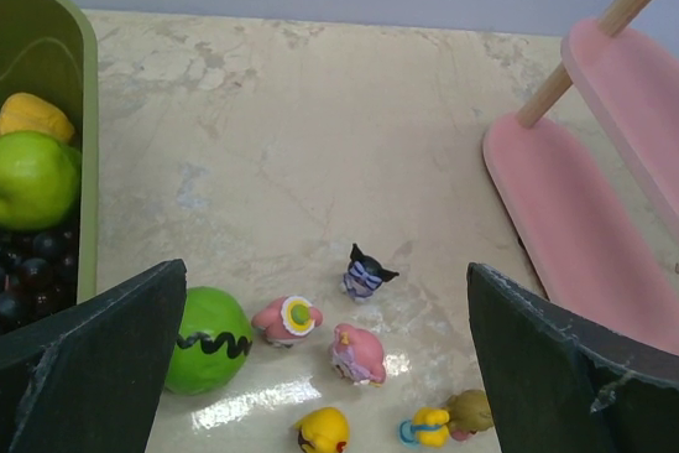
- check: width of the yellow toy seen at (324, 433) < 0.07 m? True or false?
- True
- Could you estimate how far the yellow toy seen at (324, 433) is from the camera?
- Roughly 35.9 cm from the viewpoint.
